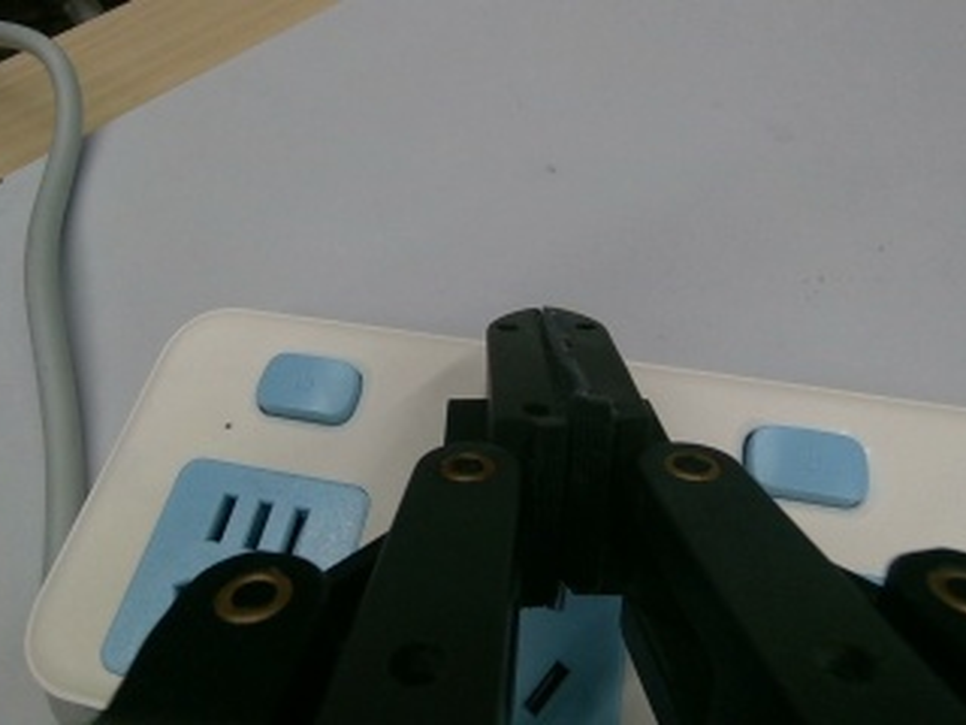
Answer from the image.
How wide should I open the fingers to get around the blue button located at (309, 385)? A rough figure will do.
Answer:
0.01m
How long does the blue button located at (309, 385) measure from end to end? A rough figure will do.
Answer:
0.02m
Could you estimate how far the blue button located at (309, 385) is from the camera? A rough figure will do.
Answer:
0.12m
